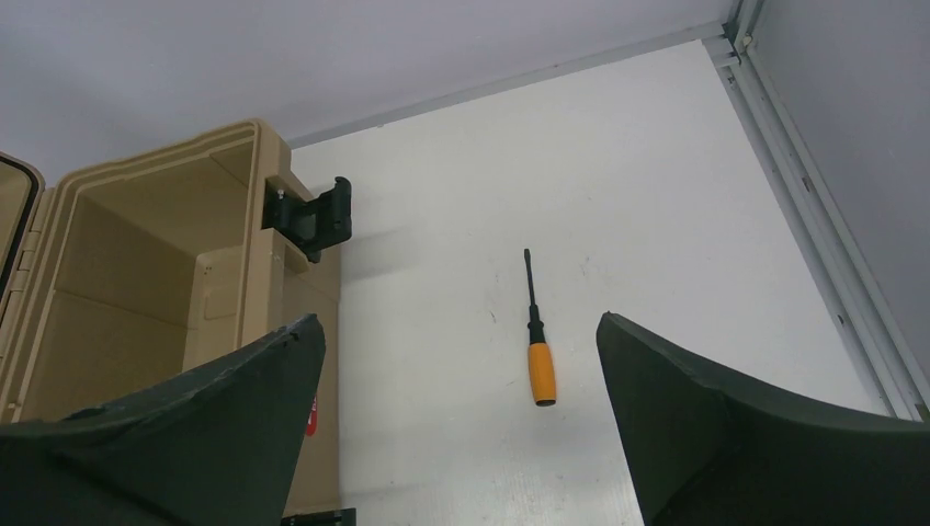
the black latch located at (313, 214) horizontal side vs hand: Left
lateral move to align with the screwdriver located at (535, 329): Right: 6.7 cm
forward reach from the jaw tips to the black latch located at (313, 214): 21.7 cm
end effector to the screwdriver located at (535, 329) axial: 15.6 cm
